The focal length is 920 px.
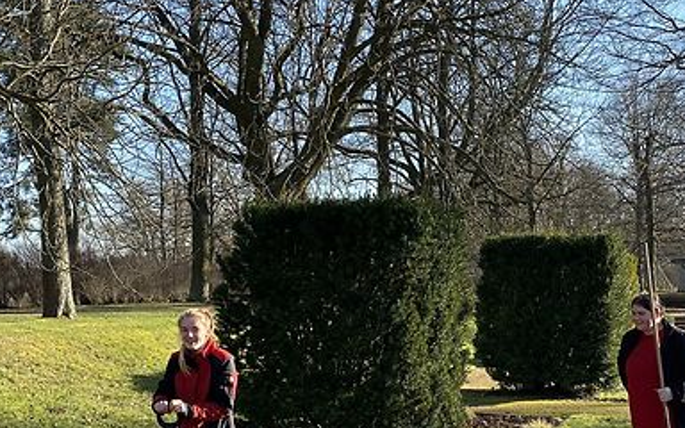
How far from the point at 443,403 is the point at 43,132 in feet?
12.7

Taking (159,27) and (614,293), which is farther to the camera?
(614,293)

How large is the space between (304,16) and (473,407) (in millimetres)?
5961

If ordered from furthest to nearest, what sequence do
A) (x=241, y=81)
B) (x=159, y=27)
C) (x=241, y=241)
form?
(x=241, y=81) > (x=159, y=27) > (x=241, y=241)

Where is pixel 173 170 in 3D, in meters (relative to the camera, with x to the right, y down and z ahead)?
(-1.85, -0.47, 10.36)

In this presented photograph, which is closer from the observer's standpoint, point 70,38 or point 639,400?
point 639,400

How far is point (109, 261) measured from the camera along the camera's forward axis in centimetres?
707

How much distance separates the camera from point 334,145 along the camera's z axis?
1413 centimetres

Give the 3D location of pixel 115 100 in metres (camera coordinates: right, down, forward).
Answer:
(-1.90, -0.94, 7.97)

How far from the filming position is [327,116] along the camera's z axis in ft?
40.9

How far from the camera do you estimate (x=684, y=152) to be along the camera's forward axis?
32.3m

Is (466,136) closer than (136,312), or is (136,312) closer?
(466,136)

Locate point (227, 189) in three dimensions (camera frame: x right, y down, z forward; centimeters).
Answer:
(-143, -29, 1173)

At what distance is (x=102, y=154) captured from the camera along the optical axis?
6739mm

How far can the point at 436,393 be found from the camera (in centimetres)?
779

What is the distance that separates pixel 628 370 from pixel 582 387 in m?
8.15

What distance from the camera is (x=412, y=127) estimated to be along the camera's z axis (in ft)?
47.1

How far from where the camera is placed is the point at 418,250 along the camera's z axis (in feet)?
25.3

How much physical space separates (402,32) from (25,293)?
17.6 meters

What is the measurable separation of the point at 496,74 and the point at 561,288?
382cm

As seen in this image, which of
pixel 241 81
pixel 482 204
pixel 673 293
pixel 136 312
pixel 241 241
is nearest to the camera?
pixel 241 241

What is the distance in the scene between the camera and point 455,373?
8119 millimetres

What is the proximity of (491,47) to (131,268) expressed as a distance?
14.0 meters
